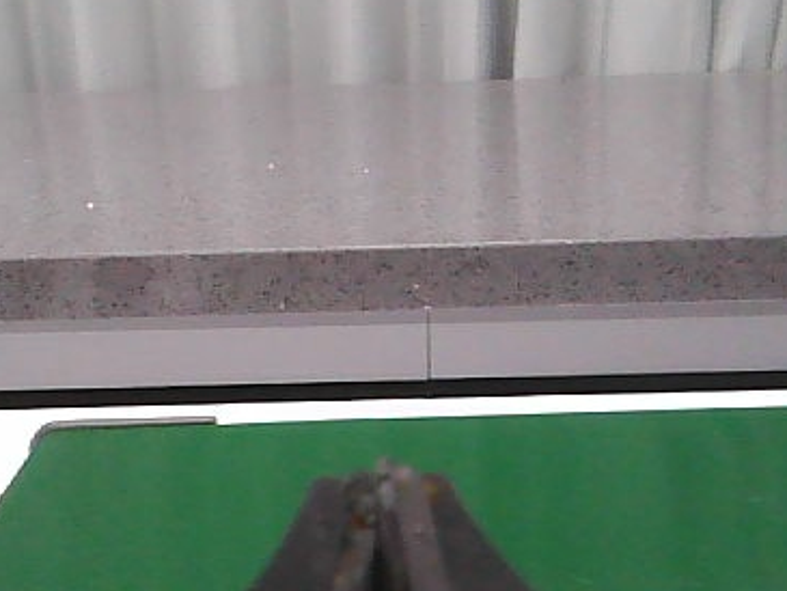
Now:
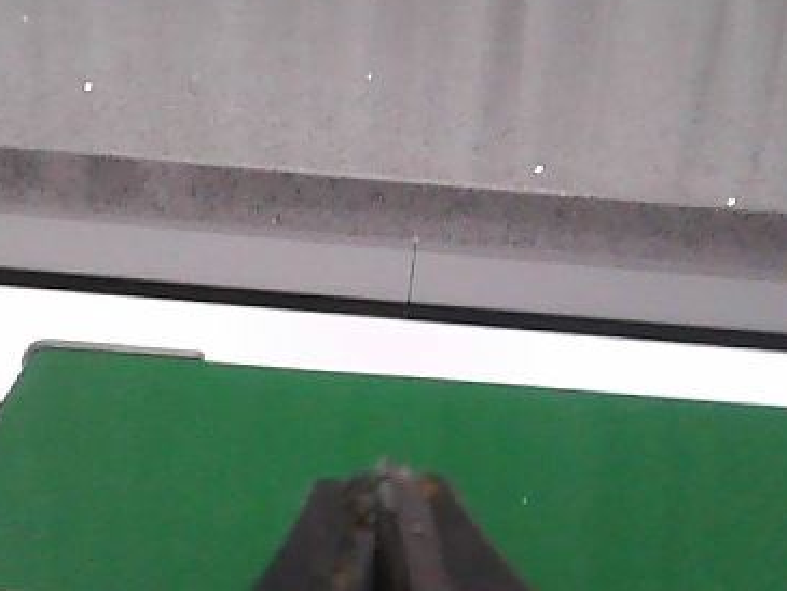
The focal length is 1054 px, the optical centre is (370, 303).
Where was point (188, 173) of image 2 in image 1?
[192, 266]
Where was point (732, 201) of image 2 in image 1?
[743, 231]
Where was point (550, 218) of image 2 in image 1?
[562, 270]
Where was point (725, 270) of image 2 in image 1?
[749, 305]
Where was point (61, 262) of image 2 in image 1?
[72, 375]
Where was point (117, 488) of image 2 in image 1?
[131, 546]
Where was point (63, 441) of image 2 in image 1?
[73, 509]
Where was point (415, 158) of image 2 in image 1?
[417, 229]
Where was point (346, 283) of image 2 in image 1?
[362, 364]
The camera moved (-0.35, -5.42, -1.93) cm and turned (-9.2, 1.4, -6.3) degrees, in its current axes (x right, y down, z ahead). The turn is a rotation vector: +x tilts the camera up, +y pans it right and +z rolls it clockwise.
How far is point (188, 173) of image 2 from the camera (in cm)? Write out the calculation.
In image 1: (192, 266)
Lens distortion: small
Without the rotation = (192, 266) rotated by (9.2, -1.4, 6.3) degrees = (176, 72)
Disparity in y = 72 - 173 = -101 px
Pixels from centre = 72 - 303 = -231 px
Depth = (focal length × move down - pixels from centre × move ahead) / disparity = (1054 × (-5.42) - (-231) × (-1.93)) / (-101) = (-5712.68 - 445.83) / (-101) = -6158.51 / (-101) = 61.0 cm
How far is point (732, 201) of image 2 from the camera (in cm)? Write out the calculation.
In image 1: (743, 231)
Lens distortion: small
Without the rotation = (743, 231) rotated by (9.2, -1.4, 6.3) degrees = (737, 100)
Disparity in y = 100 - 201 = -101 px
Pixels from centre = 100 - 303 = -203 px
Depth = (focal length × move down - pixels from centre × move ahead) / disparity = (1054 × (-5.42) - (-203) × (-1.93)) / (-101) = (-5712.68 - 391.79) / (-101) = -6104.47 / (-101) = 60.4 cm
